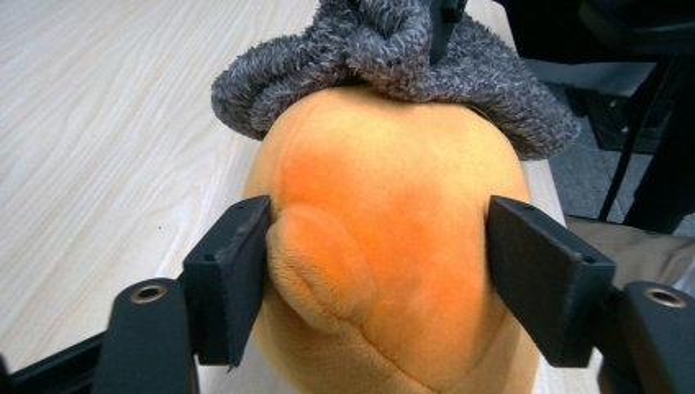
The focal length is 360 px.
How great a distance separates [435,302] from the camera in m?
0.081

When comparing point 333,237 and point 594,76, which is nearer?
point 333,237

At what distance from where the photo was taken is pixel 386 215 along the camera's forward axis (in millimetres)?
82

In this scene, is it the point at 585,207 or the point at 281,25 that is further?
the point at 585,207

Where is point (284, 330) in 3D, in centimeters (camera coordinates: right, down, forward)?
(-1.4, 3.0, 8.1)

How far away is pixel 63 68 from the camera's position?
332mm

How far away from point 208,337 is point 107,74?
0.350 metres

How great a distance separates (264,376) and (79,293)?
0.374 ft

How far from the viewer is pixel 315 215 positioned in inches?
3.16

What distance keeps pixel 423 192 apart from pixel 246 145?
196 mm

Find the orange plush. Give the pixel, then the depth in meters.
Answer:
(384,247), 0.079 meters

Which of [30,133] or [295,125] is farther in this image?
[30,133]

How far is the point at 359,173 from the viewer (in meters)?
0.090

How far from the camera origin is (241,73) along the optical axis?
0.426 feet

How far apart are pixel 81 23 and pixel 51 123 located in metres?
0.181

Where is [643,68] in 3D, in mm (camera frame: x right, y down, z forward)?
(1003, -437, 1198)

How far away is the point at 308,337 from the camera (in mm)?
79

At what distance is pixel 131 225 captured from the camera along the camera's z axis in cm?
21.7
